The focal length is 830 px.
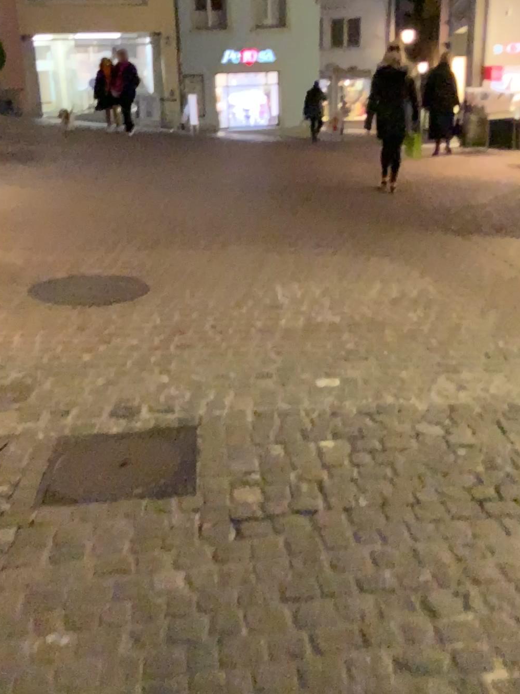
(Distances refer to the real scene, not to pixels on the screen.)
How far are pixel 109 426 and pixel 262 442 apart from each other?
618 millimetres

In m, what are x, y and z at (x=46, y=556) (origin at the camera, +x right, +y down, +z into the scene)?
(-0.60, 0.59, 2.31)

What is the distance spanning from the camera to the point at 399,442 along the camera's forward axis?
9.62ft

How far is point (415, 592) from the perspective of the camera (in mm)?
2043

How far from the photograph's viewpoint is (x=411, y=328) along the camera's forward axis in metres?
4.29

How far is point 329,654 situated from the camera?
184 cm

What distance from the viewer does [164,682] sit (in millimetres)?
1796

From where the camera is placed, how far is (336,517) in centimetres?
243

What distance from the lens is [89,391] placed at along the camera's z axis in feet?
11.5

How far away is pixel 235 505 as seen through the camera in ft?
8.29

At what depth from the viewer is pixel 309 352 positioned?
394 centimetres

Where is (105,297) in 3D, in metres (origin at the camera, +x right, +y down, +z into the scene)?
(-0.91, -0.29, 4.87)

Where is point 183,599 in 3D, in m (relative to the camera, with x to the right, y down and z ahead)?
(-0.19, 0.63, 2.06)
